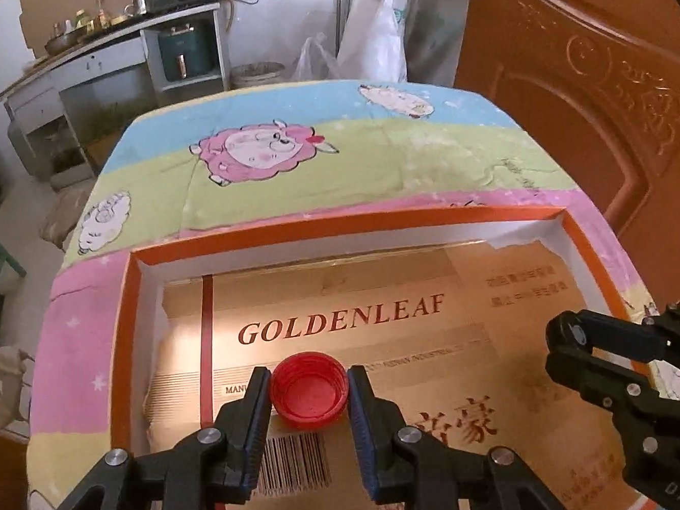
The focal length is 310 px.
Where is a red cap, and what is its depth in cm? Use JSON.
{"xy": [309, 383], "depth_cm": 12.1}
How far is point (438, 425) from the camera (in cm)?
12.8
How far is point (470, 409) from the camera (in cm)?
13.2
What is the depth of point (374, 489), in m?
0.07
